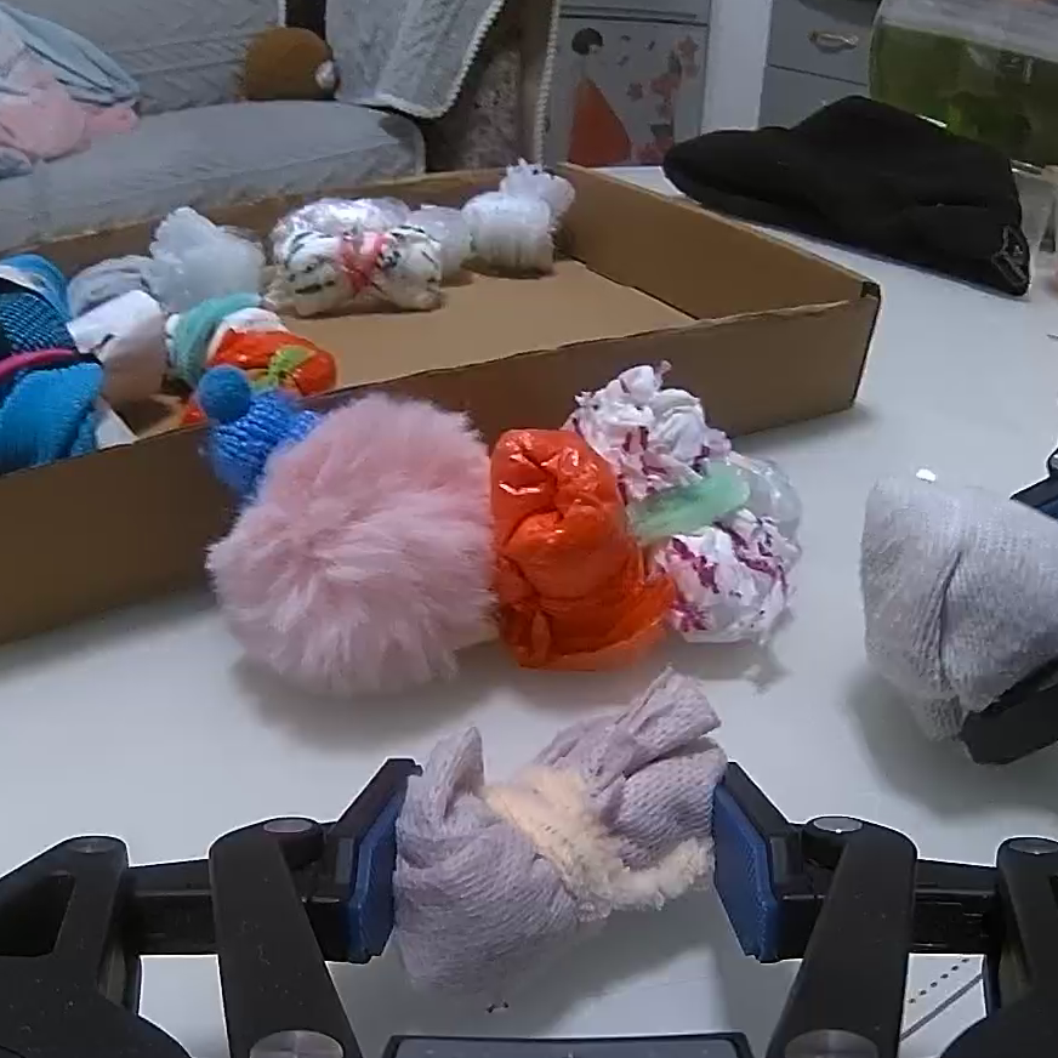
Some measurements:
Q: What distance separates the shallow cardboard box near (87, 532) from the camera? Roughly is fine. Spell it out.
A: one hundred ninety-five millimetres
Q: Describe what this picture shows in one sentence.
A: A gripper holds a bundled piece of fabric over a white table, with a fluffy ball, tied-up plastic bags and a shallow cardboard box of similar bundles behind it.
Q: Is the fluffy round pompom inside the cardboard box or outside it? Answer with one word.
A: Outside
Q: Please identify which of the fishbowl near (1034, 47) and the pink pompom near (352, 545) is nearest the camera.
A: the pink pompom
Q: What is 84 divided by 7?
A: 12
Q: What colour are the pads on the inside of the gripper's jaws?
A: Dark blue
